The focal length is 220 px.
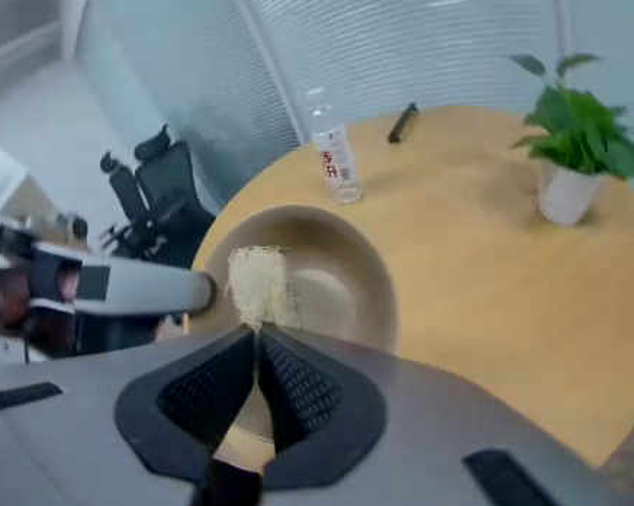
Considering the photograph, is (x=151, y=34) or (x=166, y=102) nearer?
(x=151, y=34)

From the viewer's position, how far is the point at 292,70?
2.338 feet

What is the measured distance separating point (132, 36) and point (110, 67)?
0.522m

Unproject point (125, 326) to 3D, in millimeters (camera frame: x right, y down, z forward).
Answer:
(-113, 51, 102)

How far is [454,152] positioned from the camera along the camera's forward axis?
0.440 meters

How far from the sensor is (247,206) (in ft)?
1.934

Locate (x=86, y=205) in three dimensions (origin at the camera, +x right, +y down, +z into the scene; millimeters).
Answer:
(-2287, -402, 1404)

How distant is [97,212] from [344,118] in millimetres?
2455

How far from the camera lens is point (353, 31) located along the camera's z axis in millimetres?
539

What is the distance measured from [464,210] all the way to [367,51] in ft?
2.178

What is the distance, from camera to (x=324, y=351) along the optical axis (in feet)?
0.290

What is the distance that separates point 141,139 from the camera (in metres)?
1.427

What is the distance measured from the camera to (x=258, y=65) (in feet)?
2.411

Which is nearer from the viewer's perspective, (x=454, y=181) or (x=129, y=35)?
(x=454, y=181)

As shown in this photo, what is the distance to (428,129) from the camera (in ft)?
1.789

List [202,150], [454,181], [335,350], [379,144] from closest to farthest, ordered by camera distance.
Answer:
[335,350] → [454,181] → [379,144] → [202,150]

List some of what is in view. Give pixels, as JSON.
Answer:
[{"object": "bowl", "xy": [346, 270]}]

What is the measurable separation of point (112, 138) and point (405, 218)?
2.693 meters
